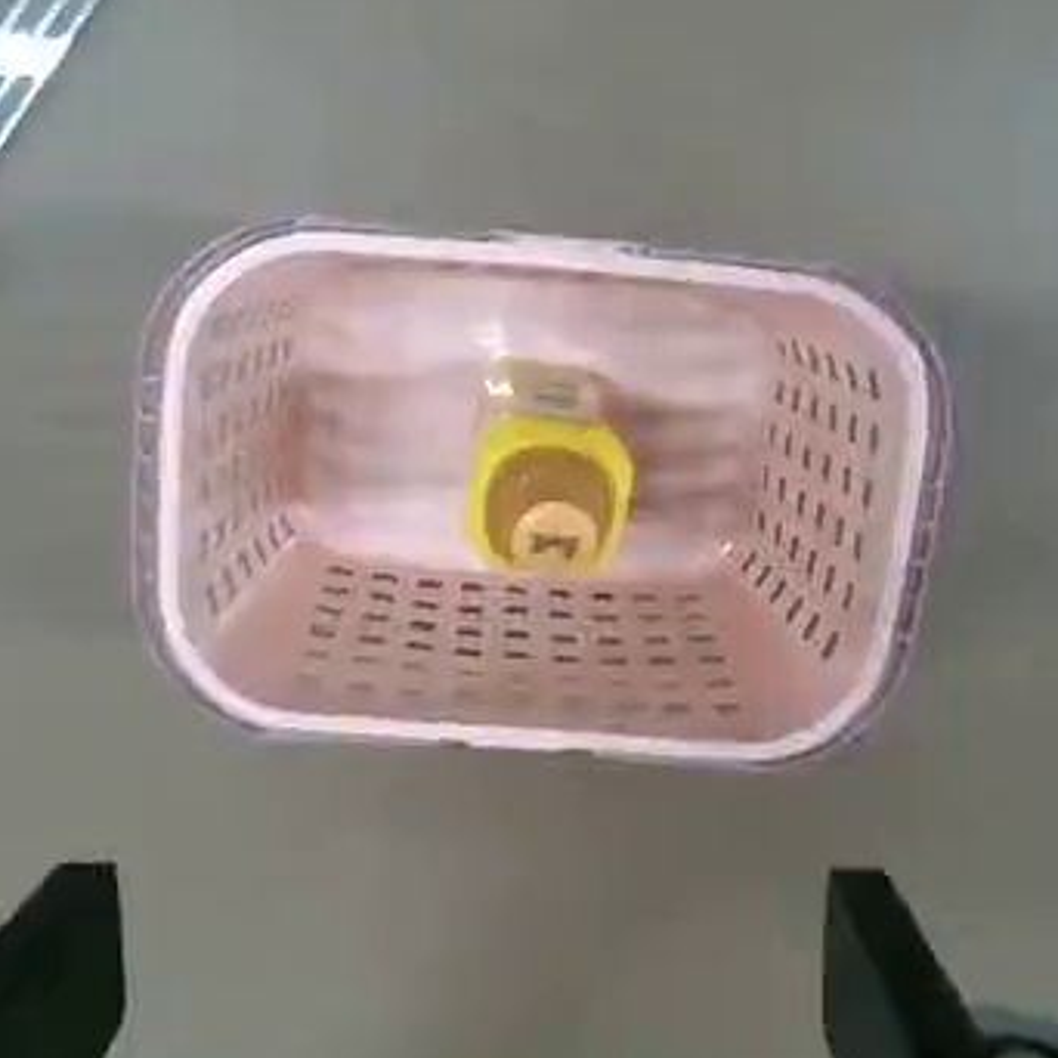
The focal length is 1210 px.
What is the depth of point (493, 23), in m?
0.57
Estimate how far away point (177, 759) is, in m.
0.66
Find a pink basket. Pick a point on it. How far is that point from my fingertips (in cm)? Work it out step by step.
Where the fingertips would meet: pixel (480, 886), depth ≈ 15.6 cm
Pink basket: pixel (313, 589), depth ≈ 57.6 cm
Forward = object depth - fingertip depth = 57.6 - 15.6 = 42.0 cm
Right of the fingertips ≈ -10.2 cm
Down from the fingertips ≈ -0.6 cm
Total distance = √(forward² + right² + down²) = √(42.0² + (-10.2)² + (-0.6)²) = 43.2 cm
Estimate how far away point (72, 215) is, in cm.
58.4
